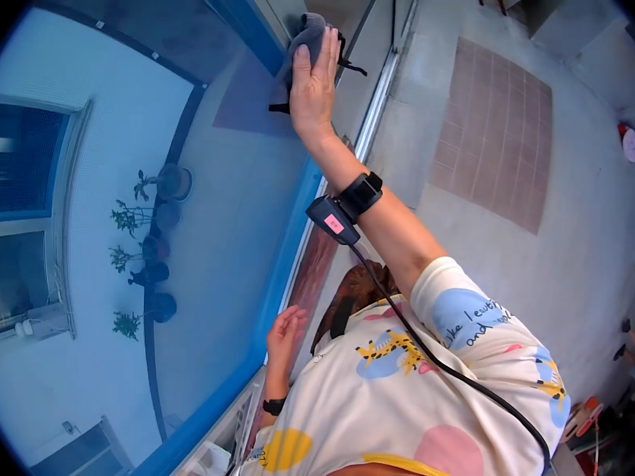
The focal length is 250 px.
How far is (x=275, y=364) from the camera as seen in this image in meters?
0.409

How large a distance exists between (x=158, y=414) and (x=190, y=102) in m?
2.887

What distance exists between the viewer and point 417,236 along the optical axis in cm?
28.8

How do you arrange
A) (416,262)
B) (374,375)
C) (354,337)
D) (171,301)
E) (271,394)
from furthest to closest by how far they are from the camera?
(171,301)
(271,394)
(354,337)
(416,262)
(374,375)

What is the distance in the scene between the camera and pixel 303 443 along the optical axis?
19.2 centimetres

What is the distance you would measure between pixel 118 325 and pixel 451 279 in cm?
179.8

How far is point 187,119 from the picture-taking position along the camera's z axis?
4.266 feet

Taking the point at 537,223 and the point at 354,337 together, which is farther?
the point at 537,223

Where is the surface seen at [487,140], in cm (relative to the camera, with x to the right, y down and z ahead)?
(104.0, -60.7, 114.5)

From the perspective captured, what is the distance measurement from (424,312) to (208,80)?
1.756 m

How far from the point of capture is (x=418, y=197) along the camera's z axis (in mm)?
1255

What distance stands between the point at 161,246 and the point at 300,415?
1575 millimetres

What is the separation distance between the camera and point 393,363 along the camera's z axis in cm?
23.7

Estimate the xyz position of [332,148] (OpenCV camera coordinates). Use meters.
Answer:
(0.016, -0.103, 0.267)

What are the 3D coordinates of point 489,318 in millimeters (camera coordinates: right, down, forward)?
(169, 80, 188)

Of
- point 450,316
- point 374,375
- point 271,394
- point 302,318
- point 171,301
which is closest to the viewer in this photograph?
point 450,316

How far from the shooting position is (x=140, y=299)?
1.419 metres

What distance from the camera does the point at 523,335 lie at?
0.149m

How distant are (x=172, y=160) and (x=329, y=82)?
146.5 centimetres

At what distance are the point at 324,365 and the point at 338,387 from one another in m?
0.059

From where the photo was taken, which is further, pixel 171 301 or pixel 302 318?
pixel 171 301

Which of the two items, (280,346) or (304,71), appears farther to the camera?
(280,346)

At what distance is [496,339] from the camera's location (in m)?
0.163
